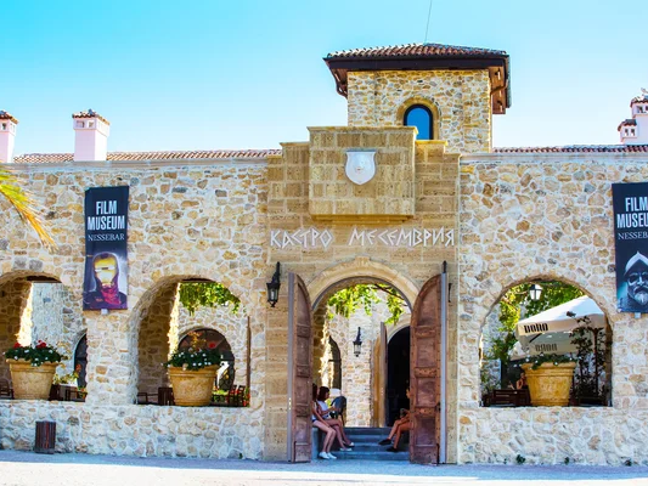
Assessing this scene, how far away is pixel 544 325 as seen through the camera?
19212mm

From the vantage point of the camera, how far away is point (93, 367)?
57.4 ft

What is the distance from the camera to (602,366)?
19.7 metres

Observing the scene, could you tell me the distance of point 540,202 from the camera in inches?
660

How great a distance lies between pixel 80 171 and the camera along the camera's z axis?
17756 millimetres

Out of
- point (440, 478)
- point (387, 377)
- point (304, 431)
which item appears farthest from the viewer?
point (387, 377)

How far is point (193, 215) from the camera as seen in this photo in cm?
1740

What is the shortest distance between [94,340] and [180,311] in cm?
1225

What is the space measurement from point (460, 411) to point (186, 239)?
15.2 ft

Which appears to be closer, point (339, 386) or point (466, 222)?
point (466, 222)

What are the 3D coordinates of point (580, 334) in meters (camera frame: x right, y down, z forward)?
(4.11, 1.47, 19.10)

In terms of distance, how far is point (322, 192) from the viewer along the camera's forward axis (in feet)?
54.5

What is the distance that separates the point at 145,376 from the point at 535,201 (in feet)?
25.2

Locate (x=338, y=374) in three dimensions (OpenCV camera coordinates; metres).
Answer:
(0.34, 3.04, 27.52)

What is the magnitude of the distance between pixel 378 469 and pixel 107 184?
19.7 feet

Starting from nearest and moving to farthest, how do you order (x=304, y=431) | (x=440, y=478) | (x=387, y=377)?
(x=440, y=478) → (x=304, y=431) → (x=387, y=377)

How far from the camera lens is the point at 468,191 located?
55.3ft

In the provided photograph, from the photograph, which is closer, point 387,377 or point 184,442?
point 184,442

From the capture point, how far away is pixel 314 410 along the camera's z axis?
1716 centimetres

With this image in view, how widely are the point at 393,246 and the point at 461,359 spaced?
1837mm

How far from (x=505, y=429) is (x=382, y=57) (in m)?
13.1

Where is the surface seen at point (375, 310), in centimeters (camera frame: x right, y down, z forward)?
(114, 150, 2658)

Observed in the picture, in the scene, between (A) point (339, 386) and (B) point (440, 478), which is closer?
(B) point (440, 478)
